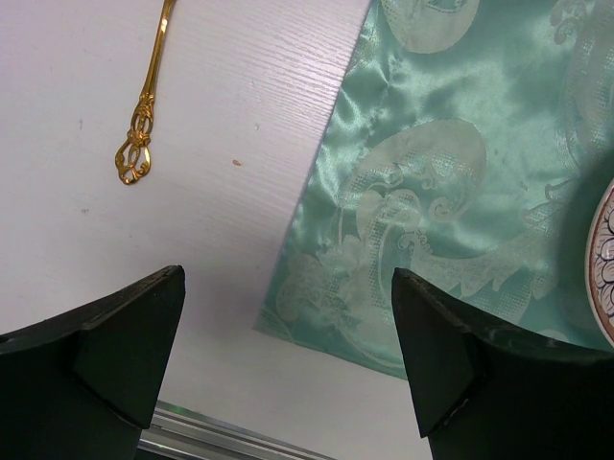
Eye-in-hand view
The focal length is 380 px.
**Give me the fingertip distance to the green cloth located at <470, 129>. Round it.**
19 cm

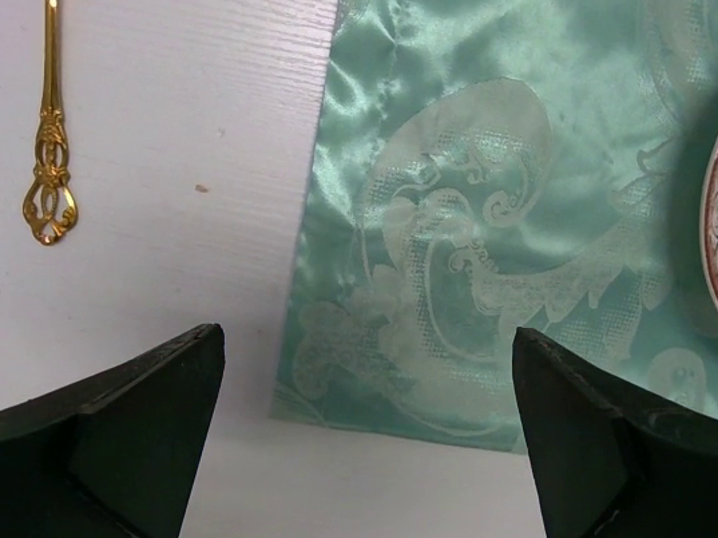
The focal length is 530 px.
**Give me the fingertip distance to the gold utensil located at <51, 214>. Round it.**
20 cm

